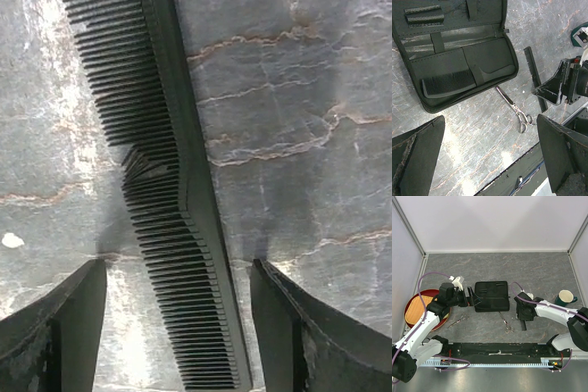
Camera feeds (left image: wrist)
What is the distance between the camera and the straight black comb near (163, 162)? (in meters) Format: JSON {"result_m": 0.131}
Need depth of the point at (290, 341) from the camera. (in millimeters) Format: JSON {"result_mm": 95}
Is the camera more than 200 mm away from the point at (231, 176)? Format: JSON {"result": false}
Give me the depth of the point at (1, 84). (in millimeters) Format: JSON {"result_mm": 122}
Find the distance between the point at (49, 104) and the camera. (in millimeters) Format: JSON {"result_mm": 124}
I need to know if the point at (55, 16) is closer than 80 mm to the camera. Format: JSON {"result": false}
